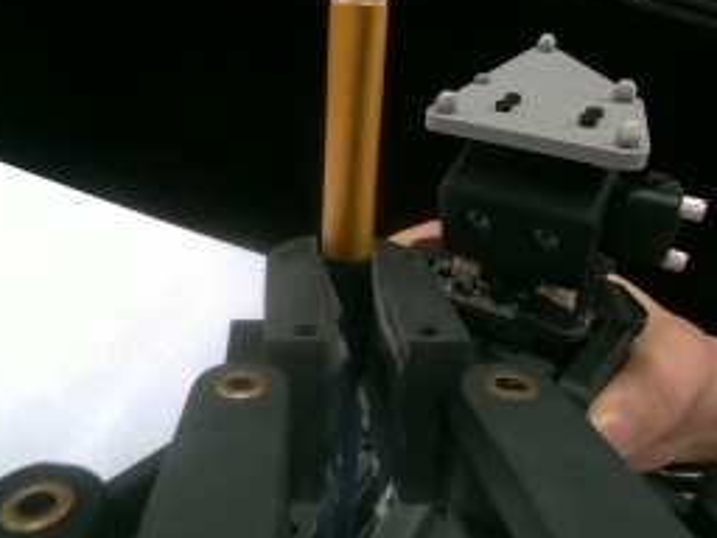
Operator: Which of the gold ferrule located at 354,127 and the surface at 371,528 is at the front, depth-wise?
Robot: the gold ferrule located at 354,127
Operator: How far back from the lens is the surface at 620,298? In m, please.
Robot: approx. 0.190 meters
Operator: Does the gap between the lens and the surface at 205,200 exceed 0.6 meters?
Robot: yes
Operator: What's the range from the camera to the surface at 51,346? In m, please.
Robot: approx. 0.313 meters
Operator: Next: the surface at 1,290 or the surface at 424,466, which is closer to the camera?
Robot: the surface at 424,466
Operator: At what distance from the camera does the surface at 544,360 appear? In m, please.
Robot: approx. 0.174 meters
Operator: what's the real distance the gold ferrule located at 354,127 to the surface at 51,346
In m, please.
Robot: approx. 0.282 meters
